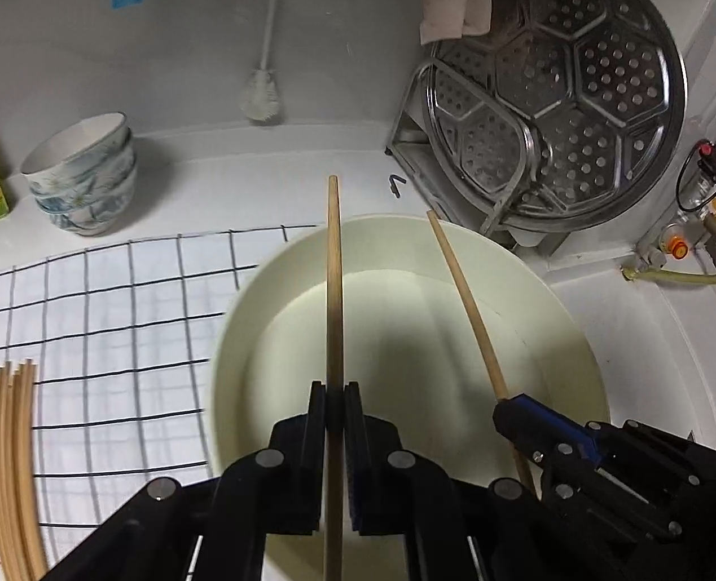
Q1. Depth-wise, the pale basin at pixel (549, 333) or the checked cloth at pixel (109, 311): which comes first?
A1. checked cloth

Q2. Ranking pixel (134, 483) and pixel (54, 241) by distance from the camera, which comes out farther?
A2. pixel (54, 241)

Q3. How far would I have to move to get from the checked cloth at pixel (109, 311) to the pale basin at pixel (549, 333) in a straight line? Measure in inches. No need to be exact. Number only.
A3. 15

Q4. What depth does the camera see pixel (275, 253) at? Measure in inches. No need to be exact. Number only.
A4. 8

